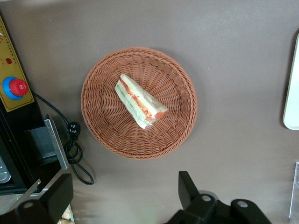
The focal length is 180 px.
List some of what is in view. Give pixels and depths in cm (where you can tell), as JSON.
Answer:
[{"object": "cream tray", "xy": [293, 94]}, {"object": "sandwich", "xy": [140, 101], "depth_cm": 39.7}, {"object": "round reddish-brown basket", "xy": [105, 126], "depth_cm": 51.1}, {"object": "black cable", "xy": [74, 154]}]

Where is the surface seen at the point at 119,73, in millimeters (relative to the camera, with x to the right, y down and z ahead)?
(-80, -106, 469)

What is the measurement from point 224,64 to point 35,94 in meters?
0.520

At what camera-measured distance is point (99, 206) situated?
648mm

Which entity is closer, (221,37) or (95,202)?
(221,37)

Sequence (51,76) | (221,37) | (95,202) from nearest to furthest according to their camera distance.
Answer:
1. (221,37)
2. (51,76)
3. (95,202)

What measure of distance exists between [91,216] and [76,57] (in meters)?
0.563

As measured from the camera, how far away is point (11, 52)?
1.500 ft

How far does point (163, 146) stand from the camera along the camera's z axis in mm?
494

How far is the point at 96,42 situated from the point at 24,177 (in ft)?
1.258

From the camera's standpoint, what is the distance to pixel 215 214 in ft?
0.323

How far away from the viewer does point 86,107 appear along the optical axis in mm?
467

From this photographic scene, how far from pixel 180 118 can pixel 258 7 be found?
310mm

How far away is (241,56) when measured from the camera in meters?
0.444

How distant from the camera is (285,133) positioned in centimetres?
50.2

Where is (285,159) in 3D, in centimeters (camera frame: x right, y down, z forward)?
(39.5, 13.3, 52.9)

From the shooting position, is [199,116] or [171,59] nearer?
[171,59]

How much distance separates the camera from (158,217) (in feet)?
2.112
